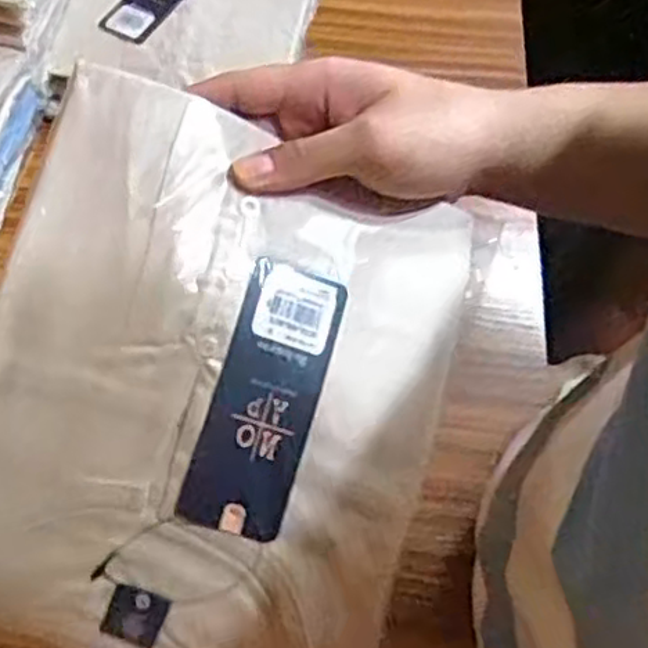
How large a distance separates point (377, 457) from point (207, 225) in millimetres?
131

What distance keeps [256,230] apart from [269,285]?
0.03 m

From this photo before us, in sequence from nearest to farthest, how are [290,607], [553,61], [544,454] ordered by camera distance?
[290,607] < [544,454] < [553,61]

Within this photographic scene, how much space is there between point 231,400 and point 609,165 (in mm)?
229

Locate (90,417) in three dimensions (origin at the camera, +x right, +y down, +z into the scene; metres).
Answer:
(-0.102, 0.041, 0.367)

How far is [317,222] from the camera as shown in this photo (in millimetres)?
405

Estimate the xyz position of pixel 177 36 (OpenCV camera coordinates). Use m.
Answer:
(-0.126, -0.248, 0.725)

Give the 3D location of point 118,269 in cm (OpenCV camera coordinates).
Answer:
(-9.1, -2.4, 37.4)

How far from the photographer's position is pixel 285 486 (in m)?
0.39

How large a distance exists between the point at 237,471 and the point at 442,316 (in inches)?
4.77

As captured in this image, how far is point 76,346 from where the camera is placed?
368mm

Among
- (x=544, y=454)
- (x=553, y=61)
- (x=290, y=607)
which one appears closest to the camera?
(x=290, y=607)

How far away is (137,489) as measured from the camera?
1.222 feet

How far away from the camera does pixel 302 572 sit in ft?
1.28

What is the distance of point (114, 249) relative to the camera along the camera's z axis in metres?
0.37

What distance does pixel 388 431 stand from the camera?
0.41 meters

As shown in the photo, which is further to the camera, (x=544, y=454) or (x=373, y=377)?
(x=544, y=454)

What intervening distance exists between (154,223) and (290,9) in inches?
18.35

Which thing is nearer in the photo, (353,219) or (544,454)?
(353,219)

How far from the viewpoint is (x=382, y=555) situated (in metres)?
0.40

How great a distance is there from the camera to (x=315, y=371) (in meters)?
0.39

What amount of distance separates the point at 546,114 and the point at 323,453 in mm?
189
